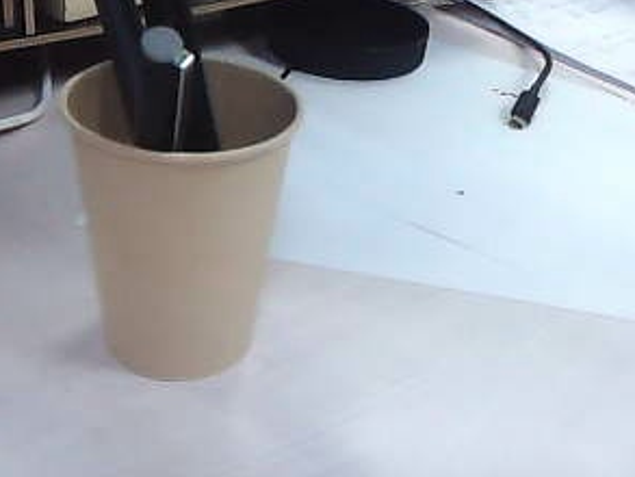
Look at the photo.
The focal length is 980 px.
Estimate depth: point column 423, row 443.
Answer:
roughly 32.0 cm
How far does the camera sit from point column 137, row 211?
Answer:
roughly 29.1 cm
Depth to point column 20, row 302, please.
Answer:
roughly 36.1 cm
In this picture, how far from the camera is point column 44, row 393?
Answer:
roughly 32.2 cm
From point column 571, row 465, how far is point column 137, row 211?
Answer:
roughly 16.0 cm
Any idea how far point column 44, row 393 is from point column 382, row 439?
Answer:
roughly 11.1 cm
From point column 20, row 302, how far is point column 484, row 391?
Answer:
roughly 17.1 cm
